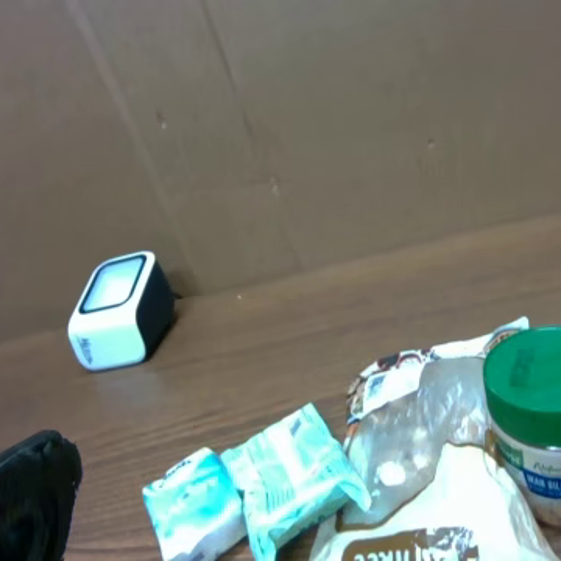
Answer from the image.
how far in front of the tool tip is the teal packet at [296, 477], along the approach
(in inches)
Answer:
6.2 inches
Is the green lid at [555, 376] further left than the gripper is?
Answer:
no
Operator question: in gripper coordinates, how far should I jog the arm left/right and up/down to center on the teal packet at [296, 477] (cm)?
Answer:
2.6 centimeters to the left, 16.6 centimeters down
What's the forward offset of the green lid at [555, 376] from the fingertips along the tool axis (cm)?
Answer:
12.6 centimeters
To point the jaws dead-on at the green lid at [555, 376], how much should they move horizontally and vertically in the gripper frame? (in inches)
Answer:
4.0 inches to the right, 2.8 inches down
